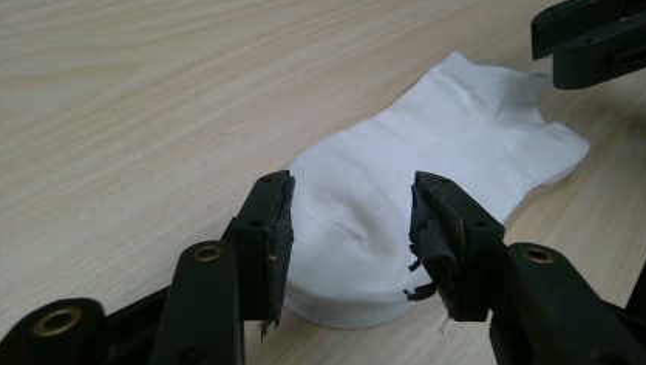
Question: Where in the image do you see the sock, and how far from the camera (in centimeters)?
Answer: [428, 143], 18 cm

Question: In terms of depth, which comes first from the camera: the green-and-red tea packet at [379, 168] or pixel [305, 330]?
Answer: I can't answer that: there isn't a green-and-red tea packet in the photo.

